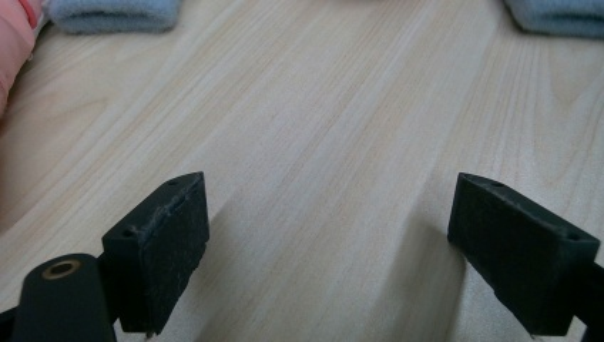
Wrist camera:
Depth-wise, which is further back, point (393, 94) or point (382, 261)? Point (393, 94).
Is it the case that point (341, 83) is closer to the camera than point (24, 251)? No.
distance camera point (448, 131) 12.3 centimetres.
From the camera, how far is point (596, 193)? 11.0 centimetres.
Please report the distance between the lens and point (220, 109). 12.8 centimetres.
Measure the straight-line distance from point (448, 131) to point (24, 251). 15.6 centimetres.
